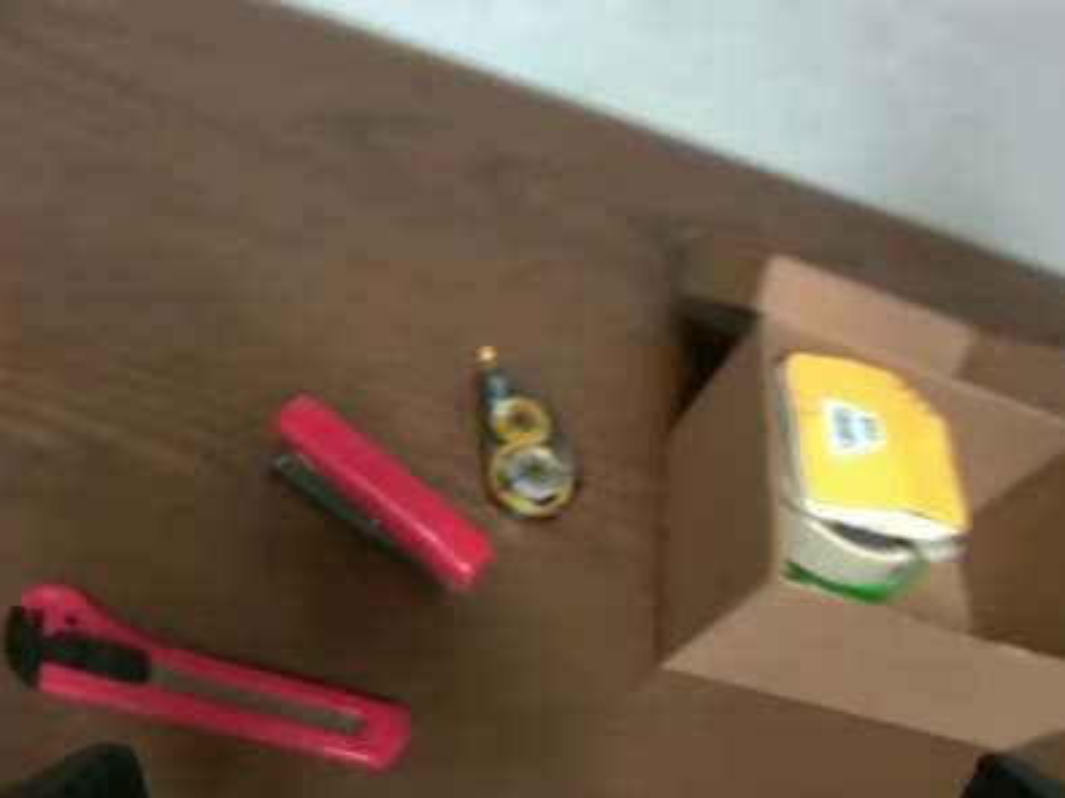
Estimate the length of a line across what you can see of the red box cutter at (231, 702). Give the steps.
Physical span ≈ 14.2 cm
Edges: (10, 622), (391, 760)
Span in pixels = √((391 − 10)² + (760 − 622)²) = 405 px
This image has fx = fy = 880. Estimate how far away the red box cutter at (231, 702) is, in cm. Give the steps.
Depth = focal length × physical span ÷ span in pixels = 880 × 14.2 ÷ 405 = 30.9 cm
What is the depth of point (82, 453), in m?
0.35
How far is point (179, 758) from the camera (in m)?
0.31
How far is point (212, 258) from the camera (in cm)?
42.6
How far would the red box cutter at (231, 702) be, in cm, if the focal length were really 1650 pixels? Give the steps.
Depth = focal length × physical span ÷ span in pixels = 1650 × 14.2 ÷ 405 = 57.9 cm
